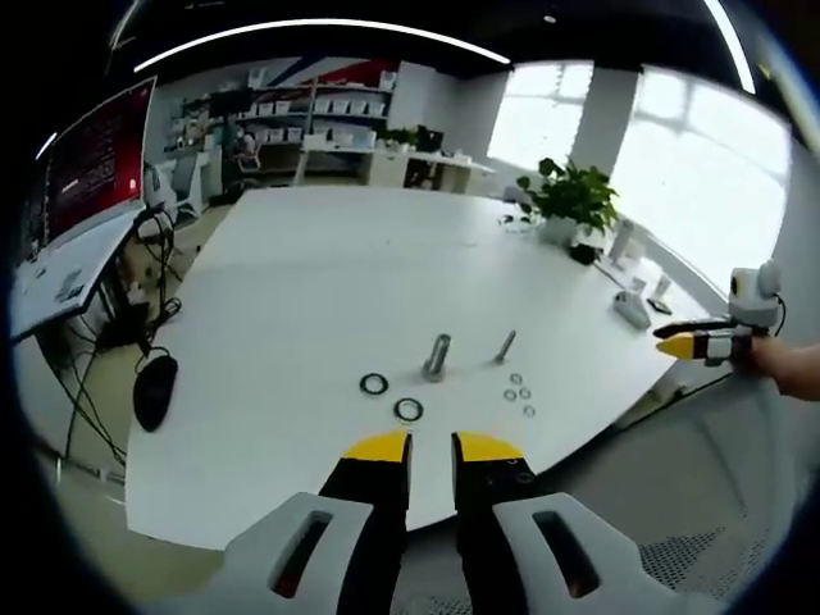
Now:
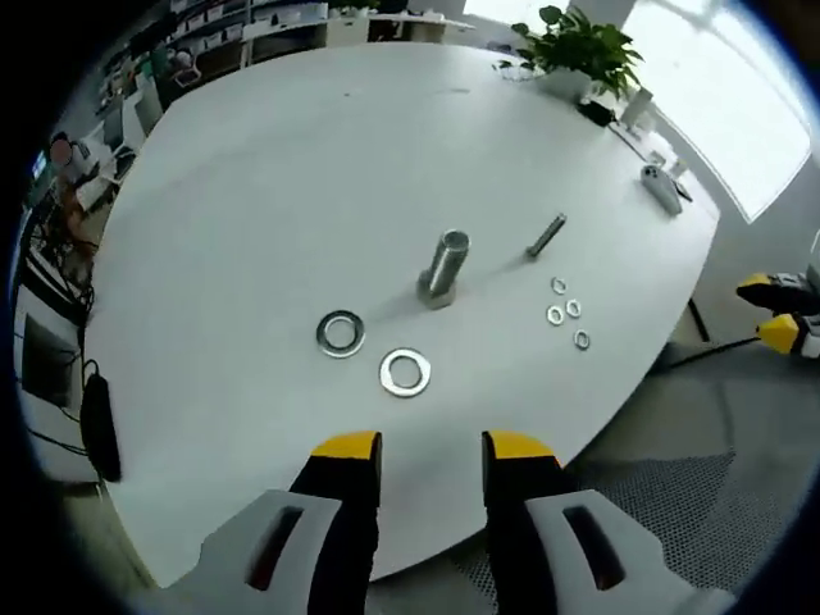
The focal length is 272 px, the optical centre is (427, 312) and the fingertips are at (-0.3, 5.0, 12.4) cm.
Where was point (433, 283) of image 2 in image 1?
[432, 367]
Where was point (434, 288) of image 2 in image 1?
[432, 369]
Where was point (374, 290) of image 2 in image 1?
[397, 366]
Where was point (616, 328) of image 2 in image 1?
[561, 407]
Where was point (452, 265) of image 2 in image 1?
[443, 351]
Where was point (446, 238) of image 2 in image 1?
[440, 335]
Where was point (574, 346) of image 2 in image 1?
[523, 414]
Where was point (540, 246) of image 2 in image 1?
[504, 352]
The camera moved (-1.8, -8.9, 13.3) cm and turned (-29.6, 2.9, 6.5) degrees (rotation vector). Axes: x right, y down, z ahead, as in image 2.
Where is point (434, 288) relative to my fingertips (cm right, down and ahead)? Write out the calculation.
In image 1: (432, 369)
Lens distortion: small
With the camera's turn undone = (432, 369) rotated by (29.6, -2.9, -6.5) degrees = (416, 225)
Parallax in y = 225 - 288 = -63 px
Pixels from centre = 225 - 312 = -87 px
Depth = (focal length × move down - pixels from centre × move ahead) / parallax = (272 × (-8.9) - (-87) × 13.3) / (-63) = (-2420.8 - (-1157.1)) / (-63) = -1263.7 / (-63) = 20.1 cm
Right of the camera = (x - centre x) × depth / focal length = (434 - 427) × 20.1 / 272 = 0.5 cm
Down from the camera = (y - centre y) × depth / focal length = (288 - 312) × 20.1 / 272 = -1.8 cm
Offset = (right, down, depth) - fingertips = (0.5, -1.8, 20.1) - (-0.3, 5.0, 12.4) = (0.8, -6.8, 7.7) cm
Would closing now pinch that exact spot? no
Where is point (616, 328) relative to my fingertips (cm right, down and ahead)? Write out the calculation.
In image 1: (561, 407)
Lens distortion: too large to triangulate
Depth ≈ 23.9 cm
Right of the camera ≈ 20.3 cm
Down from the camera ≈ 1.7 cm
Offset = (right, down, depth) - fingertips = (20.3, 1.7, 23.9) - (-0.3, 5.0, 12.4) = (20.6, -3.3, 11.5) cm
Would closing now pinch that exact spot? no
